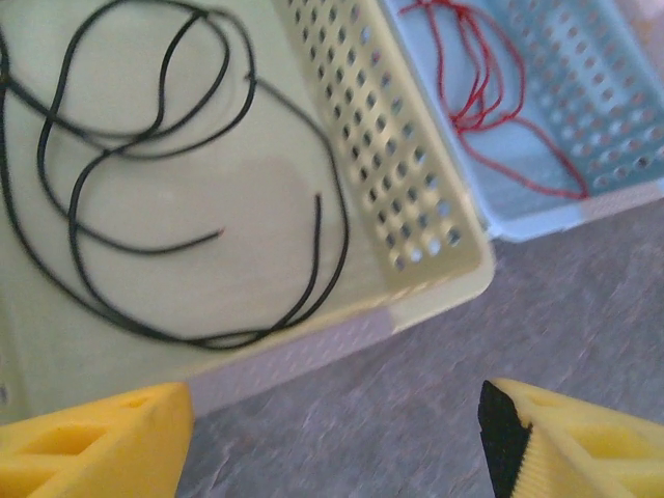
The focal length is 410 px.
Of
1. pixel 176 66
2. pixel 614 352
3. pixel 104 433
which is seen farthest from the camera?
pixel 614 352

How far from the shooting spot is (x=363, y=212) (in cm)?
25.6

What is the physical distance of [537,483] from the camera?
67 mm

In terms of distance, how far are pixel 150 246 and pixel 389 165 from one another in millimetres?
135

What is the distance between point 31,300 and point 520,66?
40.3 cm

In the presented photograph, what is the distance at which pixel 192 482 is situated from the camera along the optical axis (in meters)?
0.189

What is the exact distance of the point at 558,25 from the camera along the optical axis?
333 millimetres

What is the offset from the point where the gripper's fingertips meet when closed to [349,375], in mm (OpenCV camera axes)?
(11, 36, 137)

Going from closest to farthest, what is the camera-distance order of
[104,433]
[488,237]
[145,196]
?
[104,433]
[488,237]
[145,196]

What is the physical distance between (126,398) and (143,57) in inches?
8.89

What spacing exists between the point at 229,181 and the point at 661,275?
0.376m

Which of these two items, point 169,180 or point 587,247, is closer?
point 169,180

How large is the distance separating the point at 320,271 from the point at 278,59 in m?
0.150

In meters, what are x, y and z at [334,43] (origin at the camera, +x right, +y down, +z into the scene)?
(0.005, -0.124, 0.243)

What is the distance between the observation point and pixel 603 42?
1.012 feet

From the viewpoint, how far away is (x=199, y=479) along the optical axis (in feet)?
0.624

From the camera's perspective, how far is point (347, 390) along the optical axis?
22.7 cm

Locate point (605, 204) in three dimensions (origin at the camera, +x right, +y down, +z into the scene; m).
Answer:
(0.153, -0.025, 0.222)

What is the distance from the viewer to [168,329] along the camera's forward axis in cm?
20.2

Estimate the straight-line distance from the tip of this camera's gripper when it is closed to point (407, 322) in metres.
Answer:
0.073

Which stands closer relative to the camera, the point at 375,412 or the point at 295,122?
the point at 375,412

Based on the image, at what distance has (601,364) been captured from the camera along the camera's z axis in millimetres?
299

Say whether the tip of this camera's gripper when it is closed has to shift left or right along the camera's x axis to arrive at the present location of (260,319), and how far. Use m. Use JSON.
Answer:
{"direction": "left", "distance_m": 0.037}

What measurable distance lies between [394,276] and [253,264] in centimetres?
8.3

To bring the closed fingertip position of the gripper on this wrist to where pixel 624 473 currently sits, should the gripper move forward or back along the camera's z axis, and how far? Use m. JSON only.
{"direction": "back", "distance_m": 0.037}

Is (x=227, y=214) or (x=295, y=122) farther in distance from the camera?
(x=295, y=122)

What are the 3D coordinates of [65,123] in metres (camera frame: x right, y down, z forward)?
(-0.131, -0.063, 0.203)
